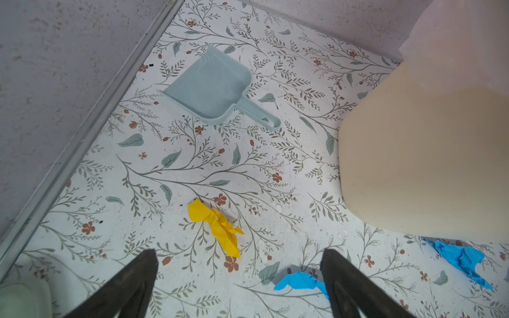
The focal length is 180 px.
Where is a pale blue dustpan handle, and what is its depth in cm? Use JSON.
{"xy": [246, 105], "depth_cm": 30.1}
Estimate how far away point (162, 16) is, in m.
0.347
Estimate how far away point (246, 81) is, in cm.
31.9
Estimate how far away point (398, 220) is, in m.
0.205
